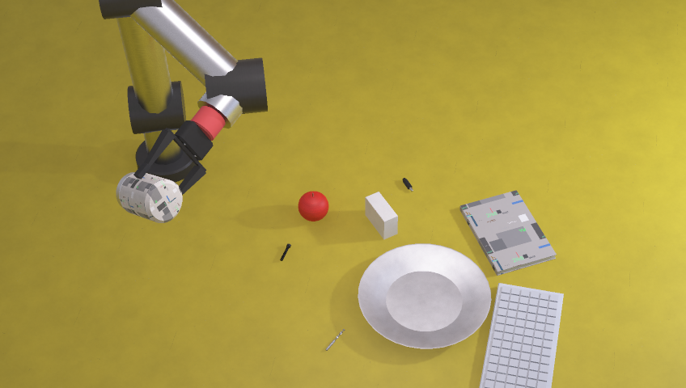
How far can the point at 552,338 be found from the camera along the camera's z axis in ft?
7.228

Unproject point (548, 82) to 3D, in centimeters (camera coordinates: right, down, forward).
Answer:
(48.6, -26.4, 272.6)

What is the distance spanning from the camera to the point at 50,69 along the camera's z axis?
109.98 inches

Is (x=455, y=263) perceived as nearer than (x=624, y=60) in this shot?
Yes

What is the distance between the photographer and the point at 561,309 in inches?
88.75

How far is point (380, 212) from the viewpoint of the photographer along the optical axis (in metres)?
2.377

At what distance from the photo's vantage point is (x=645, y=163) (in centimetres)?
253.8

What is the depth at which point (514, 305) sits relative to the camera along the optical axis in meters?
2.257

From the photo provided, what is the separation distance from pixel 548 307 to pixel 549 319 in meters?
0.029

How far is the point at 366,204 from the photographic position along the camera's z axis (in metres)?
2.421

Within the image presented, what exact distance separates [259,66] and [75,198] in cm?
60.0

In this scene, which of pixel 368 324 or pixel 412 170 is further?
pixel 412 170

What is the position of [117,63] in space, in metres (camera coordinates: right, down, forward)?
(-0.549, -0.318, 2.803)

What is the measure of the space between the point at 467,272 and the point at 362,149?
1.401ft

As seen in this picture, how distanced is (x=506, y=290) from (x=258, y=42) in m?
0.961

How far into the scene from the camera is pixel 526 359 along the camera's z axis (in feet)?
7.123
